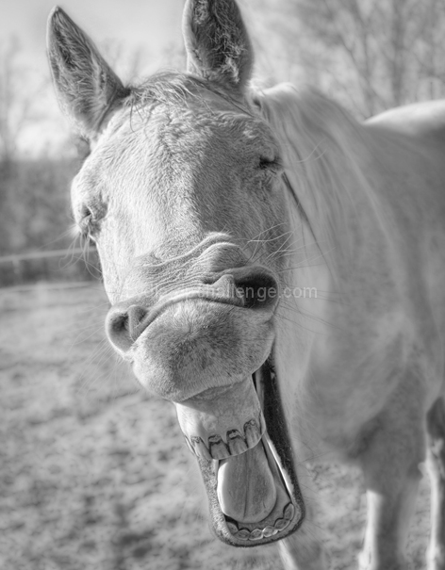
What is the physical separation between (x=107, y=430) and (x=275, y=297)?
5344mm

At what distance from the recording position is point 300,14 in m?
12.2

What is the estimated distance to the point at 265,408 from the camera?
5.54 ft

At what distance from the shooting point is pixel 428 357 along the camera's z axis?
2.58 meters

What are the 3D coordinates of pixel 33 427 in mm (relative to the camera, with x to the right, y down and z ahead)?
(-2573, 1937, 6617)

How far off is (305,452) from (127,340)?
1162 mm

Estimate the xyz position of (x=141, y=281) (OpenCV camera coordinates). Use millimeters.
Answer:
(-232, -11, 1407)

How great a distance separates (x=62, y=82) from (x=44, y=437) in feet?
17.5

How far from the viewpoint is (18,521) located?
4.55m

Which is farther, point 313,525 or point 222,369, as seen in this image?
point 313,525

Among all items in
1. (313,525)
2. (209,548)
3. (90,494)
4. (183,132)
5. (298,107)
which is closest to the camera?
(183,132)

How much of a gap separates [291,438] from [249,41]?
5.15 feet

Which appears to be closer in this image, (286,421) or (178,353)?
(178,353)

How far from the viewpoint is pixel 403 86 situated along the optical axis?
10.7 meters

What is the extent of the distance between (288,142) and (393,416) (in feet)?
4.68

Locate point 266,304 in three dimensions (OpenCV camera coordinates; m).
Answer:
(0.12, 0.06, 1.38)

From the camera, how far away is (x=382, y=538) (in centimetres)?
243

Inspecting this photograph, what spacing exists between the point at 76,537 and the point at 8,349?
7.05 m

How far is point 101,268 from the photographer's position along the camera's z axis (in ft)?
6.62

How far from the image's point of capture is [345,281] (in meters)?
2.39

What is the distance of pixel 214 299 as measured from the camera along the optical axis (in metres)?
1.29

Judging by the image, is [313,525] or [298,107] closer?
[313,525]

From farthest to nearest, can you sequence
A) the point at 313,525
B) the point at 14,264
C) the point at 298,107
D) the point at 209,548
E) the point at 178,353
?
1. the point at 14,264
2. the point at 209,548
3. the point at 298,107
4. the point at 313,525
5. the point at 178,353
